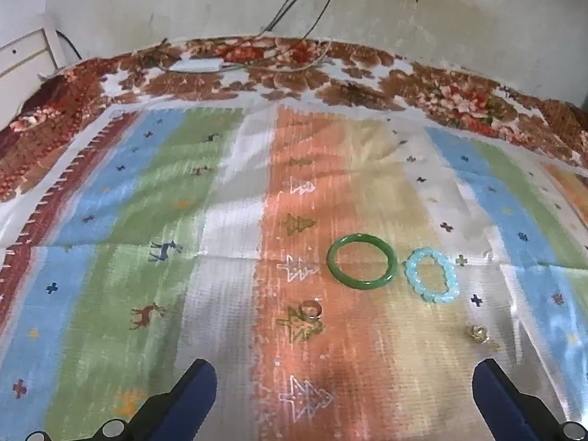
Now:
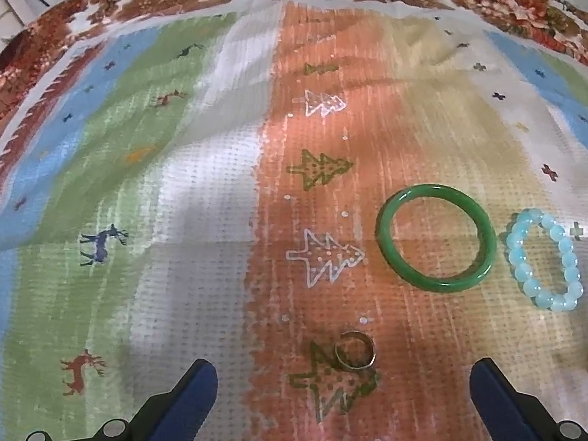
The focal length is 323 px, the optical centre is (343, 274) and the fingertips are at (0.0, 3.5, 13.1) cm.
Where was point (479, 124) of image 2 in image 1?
[400, 198]
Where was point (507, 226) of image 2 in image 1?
[408, 257]
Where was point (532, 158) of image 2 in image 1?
[434, 218]
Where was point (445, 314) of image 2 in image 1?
[364, 299]
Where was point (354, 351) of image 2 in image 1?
[311, 313]
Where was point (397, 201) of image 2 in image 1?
[340, 243]
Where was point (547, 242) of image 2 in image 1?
[435, 265]
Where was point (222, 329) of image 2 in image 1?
[240, 298]
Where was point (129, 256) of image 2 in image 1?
[183, 259]
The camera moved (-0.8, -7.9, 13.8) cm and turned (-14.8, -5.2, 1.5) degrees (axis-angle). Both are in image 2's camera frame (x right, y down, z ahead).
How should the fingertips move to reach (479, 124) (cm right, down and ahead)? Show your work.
Same point in image 1: (400, 198)
Lens distortion: too large to triangulate
Estimated depth ≈ 24.5 cm
Right of the camera ≈ 11.9 cm
Down from the camera ≈ -13.3 cm
Offset = (right, down, depth) - fingertips = (11.9, -13.3, 24.5) - (0.0, 3.5, 13.1) = (11.9, -16.8, 11.4) cm
Would closing now pinch that exact spot? no
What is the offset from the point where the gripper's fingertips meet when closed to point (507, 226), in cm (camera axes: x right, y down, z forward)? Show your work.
Same point in image 1: (408, 257)
Lens distortion: too large to triangulate
Estimated depth ≈ 19.6 cm
Right of the camera ≈ 11.0 cm
Down from the camera ≈ -3.2 cm
Offset = (right, down, depth) - fingertips = (11.0, -3.2, 19.6) - (0.0, 3.5, 13.1) = (11.0, -6.7, 6.5) cm
Would closing now pinch that exact spot? no
